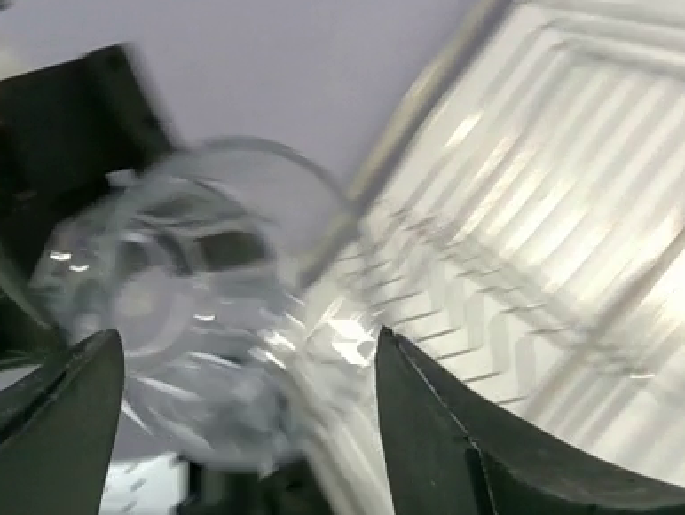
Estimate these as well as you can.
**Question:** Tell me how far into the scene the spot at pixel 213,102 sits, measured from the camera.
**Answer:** Roughly 73.3 cm

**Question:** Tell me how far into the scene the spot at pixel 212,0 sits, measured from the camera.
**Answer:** Roughly 69.1 cm

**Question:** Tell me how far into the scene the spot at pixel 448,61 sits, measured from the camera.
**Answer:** Roughly 80.9 cm

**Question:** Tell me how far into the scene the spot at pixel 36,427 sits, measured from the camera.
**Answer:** Roughly 9.1 cm

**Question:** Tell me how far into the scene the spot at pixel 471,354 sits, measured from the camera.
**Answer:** Roughly 60.1 cm

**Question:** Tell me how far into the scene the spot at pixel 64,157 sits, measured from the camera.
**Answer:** Roughly 27.4 cm

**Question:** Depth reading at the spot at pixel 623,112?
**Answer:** Roughly 59.6 cm

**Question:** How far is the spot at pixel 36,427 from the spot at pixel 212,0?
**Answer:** Roughly 66.8 cm

